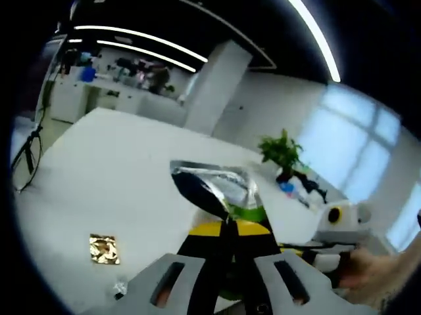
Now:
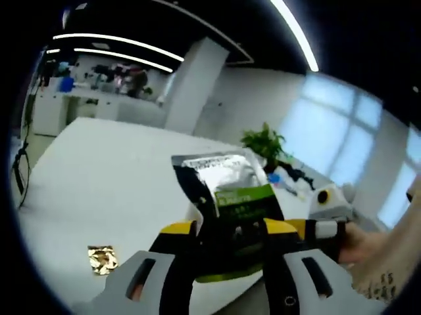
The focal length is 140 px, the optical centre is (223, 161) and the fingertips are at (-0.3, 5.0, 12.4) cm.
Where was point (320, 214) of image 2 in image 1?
[329, 235]
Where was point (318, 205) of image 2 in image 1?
[328, 223]
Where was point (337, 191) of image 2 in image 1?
[351, 210]
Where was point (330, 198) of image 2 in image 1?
[342, 218]
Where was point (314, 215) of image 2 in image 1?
[322, 234]
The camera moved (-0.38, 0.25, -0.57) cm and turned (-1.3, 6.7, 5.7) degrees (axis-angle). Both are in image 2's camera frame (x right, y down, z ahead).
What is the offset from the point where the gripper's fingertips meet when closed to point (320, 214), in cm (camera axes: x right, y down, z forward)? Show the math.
In image 1: (329, 235)
Lens distortion: too large to triangulate
Depth by eye ≈ 17.5 cm
Right of the camera ≈ 15.8 cm
Down from the camera ≈ 8.8 cm
From the fingertips = (right, down, depth) − fingertips = (15.8, 8.8, 17.5) − (-0.3, 5.0, 12.4) = (16.1, 3.8, 5.1) cm
Would closing now pinch that exact spot? no
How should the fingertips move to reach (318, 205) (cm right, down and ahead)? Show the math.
In image 1: (328, 223)
Lens distortion: too large to triangulate
Depth by eye ≈ 18.4 cm
Right of the camera ≈ 15.8 cm
Down from the camera ≈ 7.3 cm
From the fingertips = (right, down, depth) − fingertips = (15.8, 7.3, 18.4) − (-0.3, 5.0, 12.4) = (16.1, 2.3, 6.0) cm
Would closing now pinch that exact spot? no
